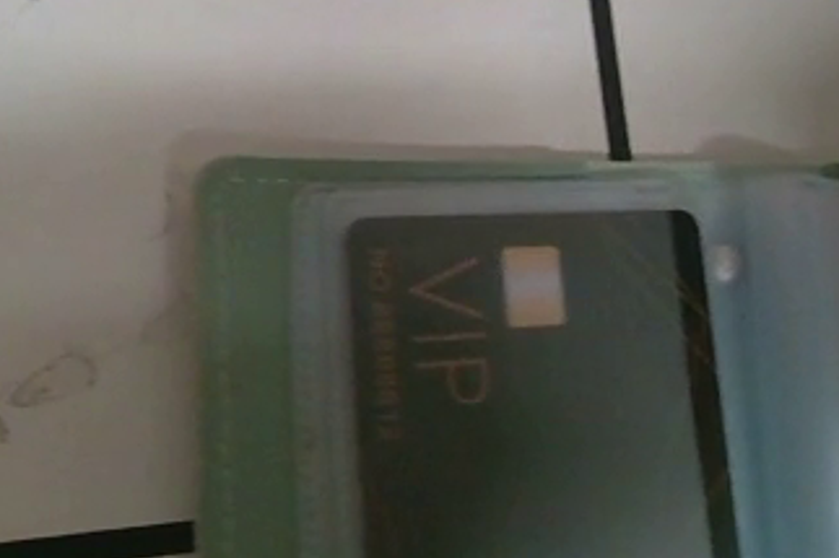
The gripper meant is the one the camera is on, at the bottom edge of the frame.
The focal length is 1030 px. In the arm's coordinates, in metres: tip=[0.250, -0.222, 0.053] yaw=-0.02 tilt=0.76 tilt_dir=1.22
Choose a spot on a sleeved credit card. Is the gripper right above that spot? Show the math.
Sleeved credit card: pixel (549, 535)
Spot straight below the gripper: (318, 502)
Error right in the picture ≈ 0.031 m
Error up in the picture ≈ -0.004 m
Picture right, in the arm's axes = (cos(yaw), sin(yaw)) = (cos(-0.02), sin(-0.02)) = (1.000, -0.020)
Picture up, in the arm's axes = (-sin(yaw), cos(yaw)) = (0.020, 1.000)
Move = error right × picture right + error up × picture up = 0.031 × (1.000, -0.020) + (-0.004) × (0.020, 1.000) = (0.031, -0.005) m
Target = tip + move = (0.250, -0.222) + (0.031, -0.005) = (0.281, -0.227) m
Length of the move = √(0.031² + (-0.005)²) = 0.031 m
Lined up (within 0.02 m)? 0.031 ≥ 0.02, so no
